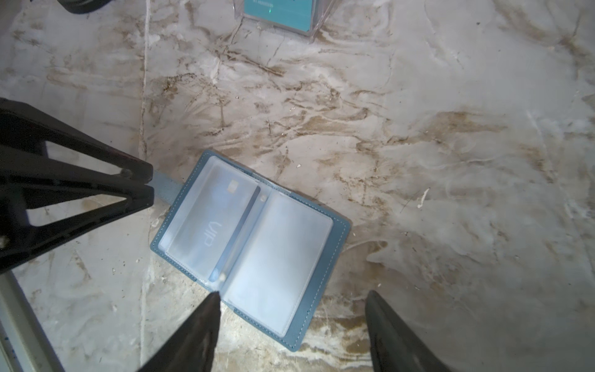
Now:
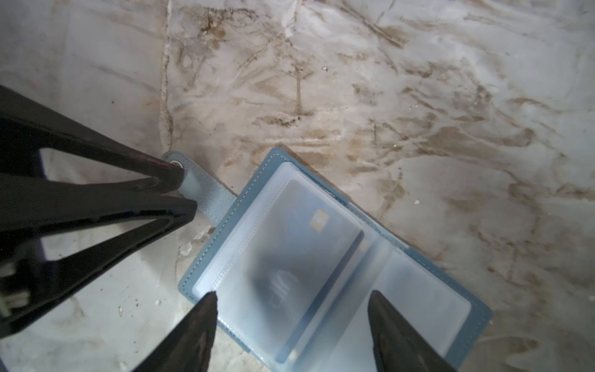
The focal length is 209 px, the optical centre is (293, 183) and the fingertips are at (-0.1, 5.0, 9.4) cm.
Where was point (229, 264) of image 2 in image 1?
[179, 225]
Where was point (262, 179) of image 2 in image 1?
[198, 169]
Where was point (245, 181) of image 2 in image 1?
[189, 173]
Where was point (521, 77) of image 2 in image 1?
[357, 78]
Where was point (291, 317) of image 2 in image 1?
[218, 250]
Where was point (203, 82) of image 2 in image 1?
[165, 119]
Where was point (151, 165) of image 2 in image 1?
[122, 158]
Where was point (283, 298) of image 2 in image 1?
[213, 239]
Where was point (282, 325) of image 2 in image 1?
[213, 256]
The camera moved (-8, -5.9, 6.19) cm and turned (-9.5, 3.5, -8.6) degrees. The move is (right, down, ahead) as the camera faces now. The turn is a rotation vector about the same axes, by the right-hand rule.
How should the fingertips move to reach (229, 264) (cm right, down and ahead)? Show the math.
Match in image 1: (179, 225)
Lens distortion: small
Without the rotation = (179, 225) rotated by (9.5, -3.5, 8.6) degrees = (161, 172)
Disparity in y = 172 - 264 = -92 px
Pixels from centre = 172 - 183 = -11 px
Depth = (focal length * move down - pixels from centre * move ahead) / disparity = (209 * (-5.9) - (-11) * 6.19) / (-92) = (-1233.1 - (-68.09)) / (-92) = -1165.01 / (-92) = 12.7 cm
Right of the camera ~ -3.9 cm
Down from the camera ~ 4.6 cm
From the fingertips = (right, down, depth) - fingertips = (-3.9, 4.6, 12.7) - (-0.1, 5.0, 9.4) = (-3.8, -0.4, 3.3) cm
Between the fingers? no
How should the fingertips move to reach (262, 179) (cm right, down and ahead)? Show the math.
Match in image 1: (198, 169)
Lens distortion: small
Without the rotation = (198, 169) rotated by (9.5, -3.5, 8.6) degrees = (185, 116)
Disparity in x = 185 - 262 = -77 px
Pixels from centre = 185 - 293 = -108 px
Depth = (focal length * move right - pixels from centre * move ahead) / disparity = (209 * (-8) - (-108) * 6.19) / (-77) = (-1672 - (-668.52)) / (-77) = -1003.48 / (-77) = 13.0 cm
Right of the camera = (x - centre x) * depth / focal length = (262 - 293) * 13.0 / 209 = -1.9 cm
Down from the camera = (y - centre y) * depth / focal length = (179 - 183) * 13.0 / 209 = -0.2 cm
From the fingertips = (right, down, depth) - fingertips = (-1.9, -0.2, 13.0) - (-0.1, 5.0, 9.4) = (-1.8, -5.2, 3.6) cm
Between the fingers? no
